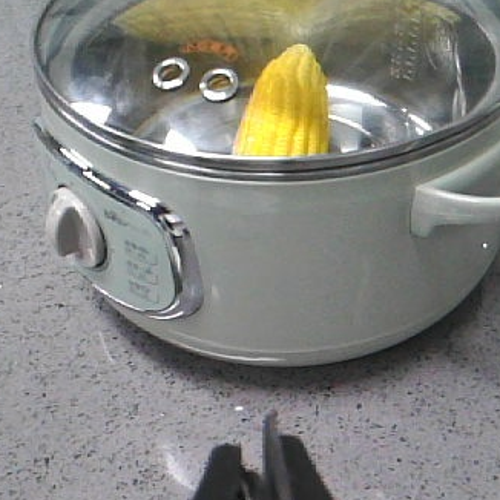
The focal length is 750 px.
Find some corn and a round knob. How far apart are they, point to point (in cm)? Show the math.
Corn: at (286, 117), depth ≈ 39.5 cm
Round knob: at (74, 232), depth ≈ 35.0 cm
Gap in the image plane ≈ 11.9 cm
Depth gap = 39.5 − 35.0 = 4.5 cm
Distance = √(gap in the image plane² + depth gap²) = √(11.9² + 4.5²) = 12.7 cm
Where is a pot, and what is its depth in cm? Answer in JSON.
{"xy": [319, 258], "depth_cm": 31.4}
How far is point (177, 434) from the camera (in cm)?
37.2
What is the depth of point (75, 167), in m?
0.330
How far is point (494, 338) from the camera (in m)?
0.405
